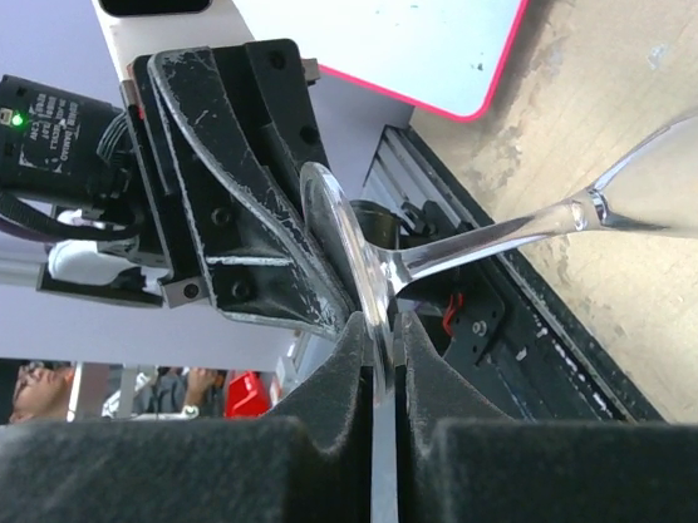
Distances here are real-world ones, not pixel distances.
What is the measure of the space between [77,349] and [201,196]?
0.935 metres

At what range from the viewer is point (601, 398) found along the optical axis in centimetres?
35.6

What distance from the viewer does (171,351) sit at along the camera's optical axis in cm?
106.0

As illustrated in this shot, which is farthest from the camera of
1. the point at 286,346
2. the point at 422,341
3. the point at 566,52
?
the point at 286,346

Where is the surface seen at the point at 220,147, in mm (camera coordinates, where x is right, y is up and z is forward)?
(-44, 39, 191)

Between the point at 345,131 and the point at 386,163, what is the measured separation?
7.2 cm

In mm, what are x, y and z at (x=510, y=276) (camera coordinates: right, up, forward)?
(140, -13, 465)

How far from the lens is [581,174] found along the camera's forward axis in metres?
0.404

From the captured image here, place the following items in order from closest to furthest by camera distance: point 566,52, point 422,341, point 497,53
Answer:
point 422,341
point 566,52
point 497,53

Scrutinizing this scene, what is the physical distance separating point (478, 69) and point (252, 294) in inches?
14.61

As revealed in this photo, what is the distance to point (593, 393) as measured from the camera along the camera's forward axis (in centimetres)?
36.3

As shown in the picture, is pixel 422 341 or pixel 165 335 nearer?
pixel 422 341

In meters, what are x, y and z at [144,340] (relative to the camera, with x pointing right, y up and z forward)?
(-0.370, -0.144, 1.019)

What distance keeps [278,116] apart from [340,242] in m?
0.065

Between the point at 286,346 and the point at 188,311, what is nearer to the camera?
the point at 188,311

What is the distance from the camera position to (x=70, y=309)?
922 mm

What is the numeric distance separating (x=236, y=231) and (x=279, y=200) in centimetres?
2.9

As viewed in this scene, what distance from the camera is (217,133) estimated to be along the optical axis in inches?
7.60

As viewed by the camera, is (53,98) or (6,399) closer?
(53,98)

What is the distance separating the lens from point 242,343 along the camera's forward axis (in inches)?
42.40

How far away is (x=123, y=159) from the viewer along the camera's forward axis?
10.65 inches

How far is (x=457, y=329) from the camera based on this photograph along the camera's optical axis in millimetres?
516

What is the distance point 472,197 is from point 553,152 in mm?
118
